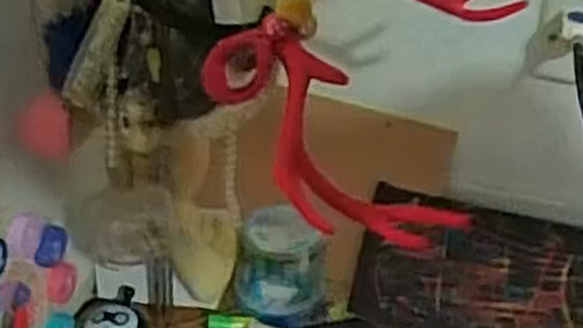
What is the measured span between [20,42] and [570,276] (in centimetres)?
54.3

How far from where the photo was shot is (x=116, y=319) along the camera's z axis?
747mm

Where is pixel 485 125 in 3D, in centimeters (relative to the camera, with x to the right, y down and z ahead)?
(19.5, -3.8, 91.6)

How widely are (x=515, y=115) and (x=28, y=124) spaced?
0.469m

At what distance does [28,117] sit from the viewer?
0.678 metres

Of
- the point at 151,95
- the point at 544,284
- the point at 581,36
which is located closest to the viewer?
the point at 151,95

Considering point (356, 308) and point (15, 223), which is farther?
point (356, 308)

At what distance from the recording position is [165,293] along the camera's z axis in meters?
0.816

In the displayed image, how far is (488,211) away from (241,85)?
1.648ft

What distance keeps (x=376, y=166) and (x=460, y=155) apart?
90 millimetres

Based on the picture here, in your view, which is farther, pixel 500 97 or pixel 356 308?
pixel 500 97

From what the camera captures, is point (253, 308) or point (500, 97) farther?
point (500, 97)

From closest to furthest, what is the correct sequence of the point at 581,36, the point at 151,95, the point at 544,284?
1. the point at 151,95
2. the point at 581,36
3. the point at 544,284

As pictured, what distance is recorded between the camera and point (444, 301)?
83.6 cm

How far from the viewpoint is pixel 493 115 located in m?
0.910

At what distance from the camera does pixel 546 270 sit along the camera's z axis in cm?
88.5

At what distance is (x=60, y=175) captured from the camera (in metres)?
0.710

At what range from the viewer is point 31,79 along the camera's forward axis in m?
0.668

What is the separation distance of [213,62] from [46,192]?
255 millimetres

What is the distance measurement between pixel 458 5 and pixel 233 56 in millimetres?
205

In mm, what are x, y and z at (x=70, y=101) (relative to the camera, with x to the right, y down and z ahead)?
(-139, -40, 589)

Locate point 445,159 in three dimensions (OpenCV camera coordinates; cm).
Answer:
(15.9, -0.5, 94.0)

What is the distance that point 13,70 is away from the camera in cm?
66.6
